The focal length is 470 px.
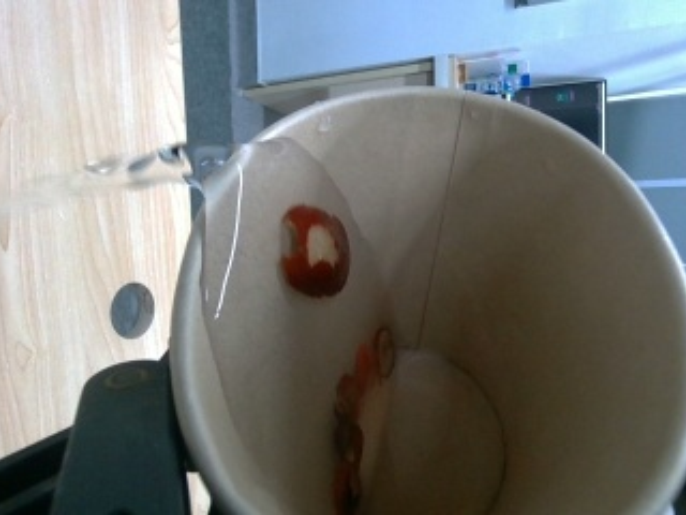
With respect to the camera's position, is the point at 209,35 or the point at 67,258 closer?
the point at 67,258

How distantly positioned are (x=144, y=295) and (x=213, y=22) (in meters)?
1.32

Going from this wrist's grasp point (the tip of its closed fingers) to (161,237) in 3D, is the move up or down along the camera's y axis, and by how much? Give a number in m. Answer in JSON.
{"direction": "up", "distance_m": 0.026}

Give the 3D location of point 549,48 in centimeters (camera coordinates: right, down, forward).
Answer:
(62.1, -62.8, 135.9)

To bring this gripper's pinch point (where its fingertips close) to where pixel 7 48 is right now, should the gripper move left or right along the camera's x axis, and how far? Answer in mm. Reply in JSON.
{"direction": "left", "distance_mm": 239}

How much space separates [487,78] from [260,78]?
0.76 m

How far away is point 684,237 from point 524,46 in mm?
1296

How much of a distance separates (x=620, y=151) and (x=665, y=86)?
296 mm

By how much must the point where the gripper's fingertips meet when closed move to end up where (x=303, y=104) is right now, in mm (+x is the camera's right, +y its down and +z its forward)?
(-160, -574, 1622)

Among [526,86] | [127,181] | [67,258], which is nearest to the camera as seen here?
[67,258]

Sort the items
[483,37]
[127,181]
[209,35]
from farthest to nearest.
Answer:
[209,35] → [483,37] → [127,181]

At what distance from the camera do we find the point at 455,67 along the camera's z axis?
55.28 inches

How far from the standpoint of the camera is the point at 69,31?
14.29 inches

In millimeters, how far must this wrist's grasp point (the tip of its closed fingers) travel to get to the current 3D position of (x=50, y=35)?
369

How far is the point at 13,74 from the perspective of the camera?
1.069 ft

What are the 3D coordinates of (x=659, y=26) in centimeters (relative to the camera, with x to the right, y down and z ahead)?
(87.6, -63.9, 123.5)

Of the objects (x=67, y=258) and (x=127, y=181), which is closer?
(x=67, y=258)

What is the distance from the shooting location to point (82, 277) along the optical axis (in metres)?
0.38

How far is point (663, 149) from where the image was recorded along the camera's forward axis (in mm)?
1916

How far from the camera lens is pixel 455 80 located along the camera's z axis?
4.676 feet

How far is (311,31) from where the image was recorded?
1510mm

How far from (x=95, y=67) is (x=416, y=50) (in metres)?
1.20

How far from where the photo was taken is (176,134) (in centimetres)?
47.1

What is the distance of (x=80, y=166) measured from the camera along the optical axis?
0.37 metres

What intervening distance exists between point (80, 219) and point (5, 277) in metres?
0.07

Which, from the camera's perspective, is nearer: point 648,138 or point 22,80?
point 22,80

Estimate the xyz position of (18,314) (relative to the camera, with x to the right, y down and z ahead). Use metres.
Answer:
(-0.222, 0.039, 0.329)
